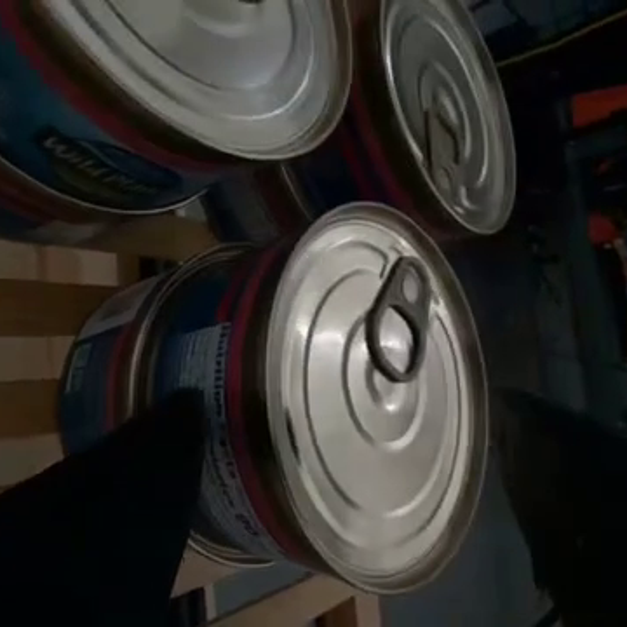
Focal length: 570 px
How far do the fingertips need to slide left or right to match up with the tin at (126, 96) in mm? Use signs: + is right.
-37
If the hand keeps moving straight where it points, how far until the fingertips are level with the printed label at (199, 350) in mm?
8
How far should the hand move laterally to line up with the printed label at (199, 350) in mm? Use signs: + is right.
-30
Based on the wrist camera, what up or down move of the end effector aligns it with the printed label at (199, 350) in mm? Count up as positive.
10
From the wrist camera's point of view, how high or low is the tin at (126, 96) relative to the gripper's aim in mm? Use signs: + is up.
57
